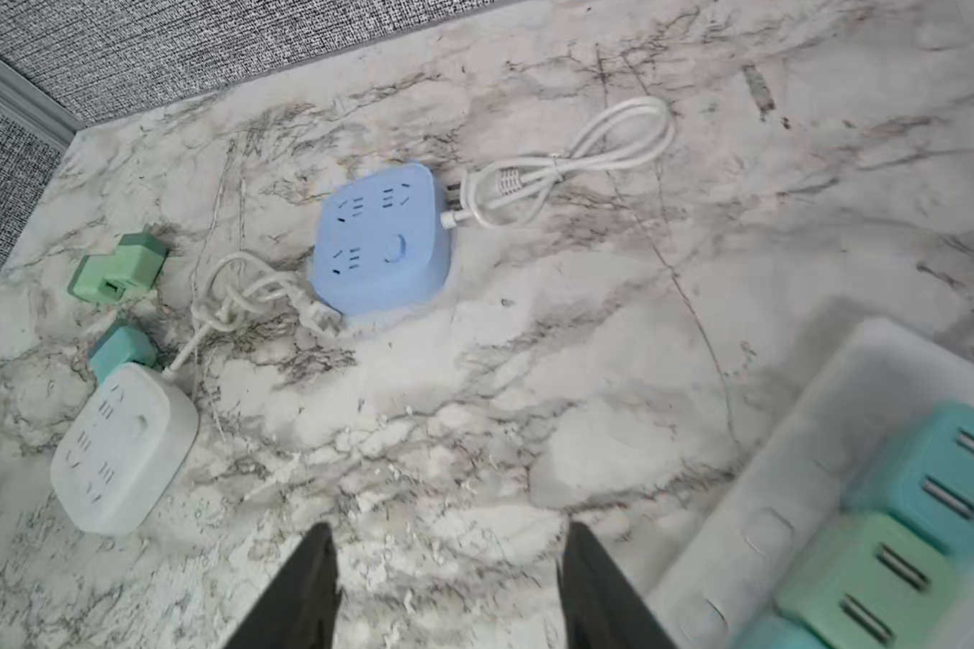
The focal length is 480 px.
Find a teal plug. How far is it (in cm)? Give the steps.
Position in the image: (123, 345)
Endpoints: (89, 357), (149, 338)
Size in the image = √((149 - 89)² + (357 - 338)²) = 63 px
Actual size ≈ 5.2 cm
Depth = focal length · actual size / size in the image = 480 · 5.2 / 63 = 39.6 cm
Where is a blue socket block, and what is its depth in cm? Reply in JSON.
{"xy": [949, 477], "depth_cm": 14.8}
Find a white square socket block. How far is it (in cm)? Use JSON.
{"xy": [123, 447], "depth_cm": 35.4}
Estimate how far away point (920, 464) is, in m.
0.15
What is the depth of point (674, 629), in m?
0.22
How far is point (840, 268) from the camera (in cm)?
25.4
